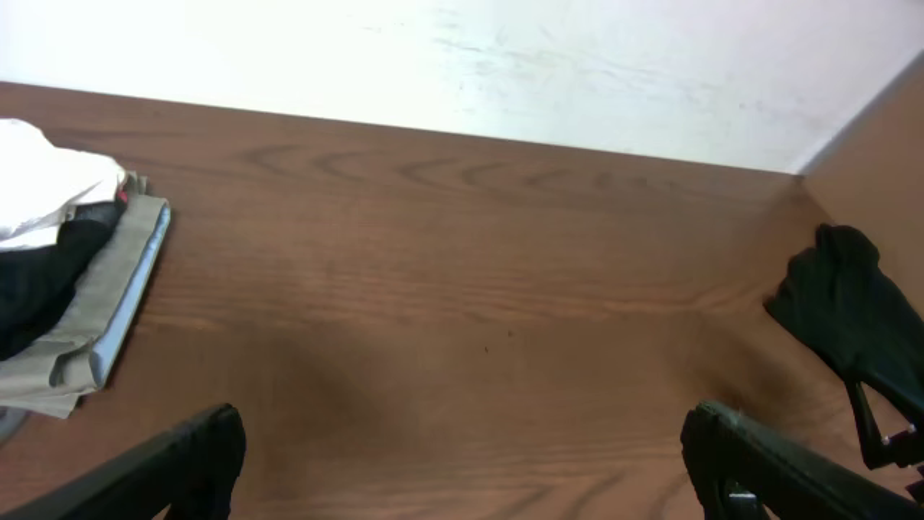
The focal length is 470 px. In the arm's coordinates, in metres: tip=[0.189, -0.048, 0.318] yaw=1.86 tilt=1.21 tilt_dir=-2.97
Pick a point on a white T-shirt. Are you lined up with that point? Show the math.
White T-shirt: at (44, 181)
Going straight down, the gripper lands: below the picture
Offset right in the picture ≈ -0.279 m
Offset up in the picture ≈ 0.254 m
Picture right, in the arm's axes = (cos(yaw), sin(yaw)) = (cos(1.86), sin(1.86)) = (-0.285, 0.958)
Picture up, in the arm's axes = (-sin(yaw), cos(yaw)) = (-0.958, -0.285)
Move = offset right × picture right + offset up × picture up = -0.279 × (-0.285, 0.958) + 0.254 × (-0.958, -0.285) = (-0.164, -0.340) m
Goal = tip + move = (0.189, -0.048) + (-0.164, -0.340) = (0.025, -0.388) m
Distance to move = √((-0.164)² + (-0.340)²) = 0.377 m
Lined up (within 0.02 m)? 0.377 ≥ 0.02, so no
